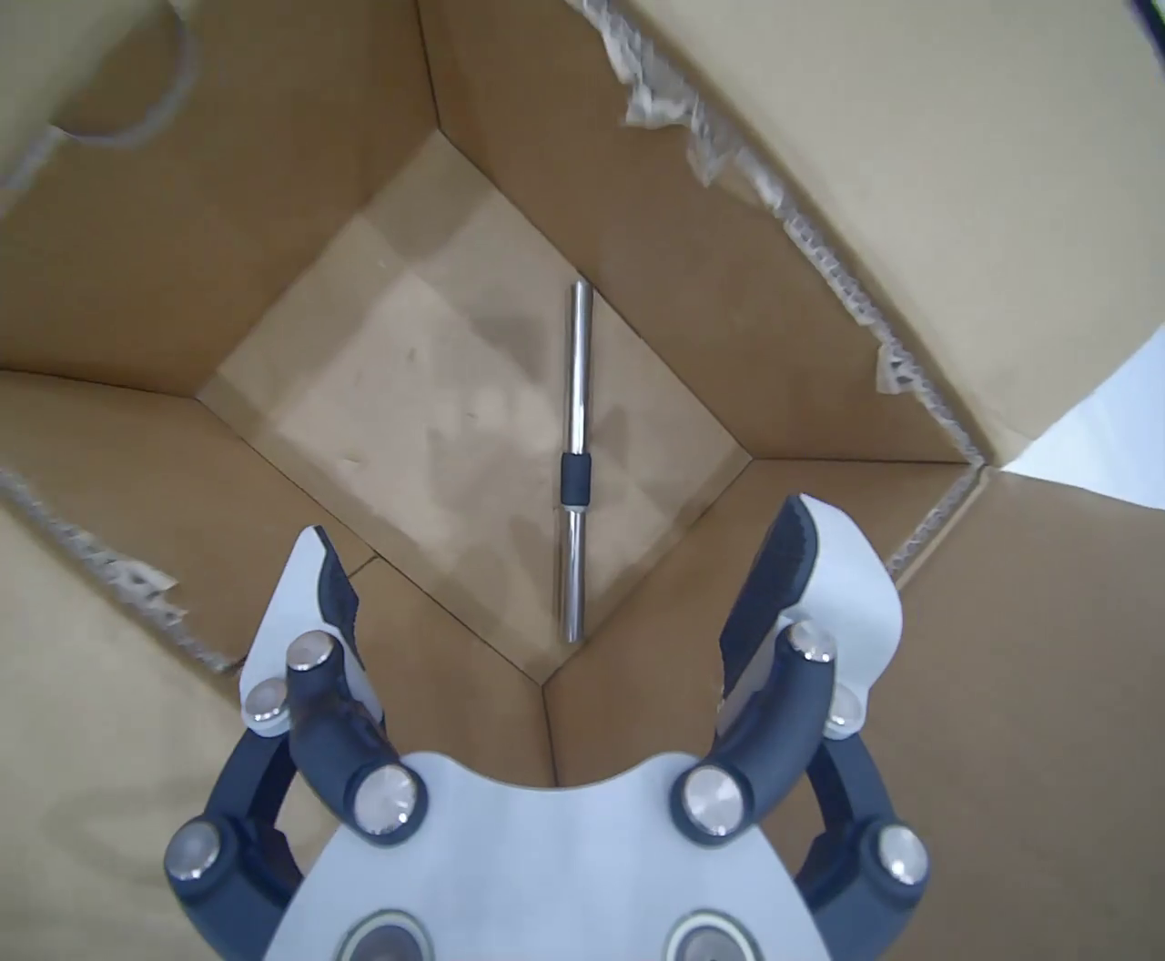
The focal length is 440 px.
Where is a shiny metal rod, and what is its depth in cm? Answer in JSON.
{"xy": [576, 461], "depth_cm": 26.7}
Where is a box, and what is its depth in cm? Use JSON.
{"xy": [863, 241], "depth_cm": 12.9}
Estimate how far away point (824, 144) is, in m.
0.121
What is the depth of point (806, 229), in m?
0.131
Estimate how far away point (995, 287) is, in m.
0.130
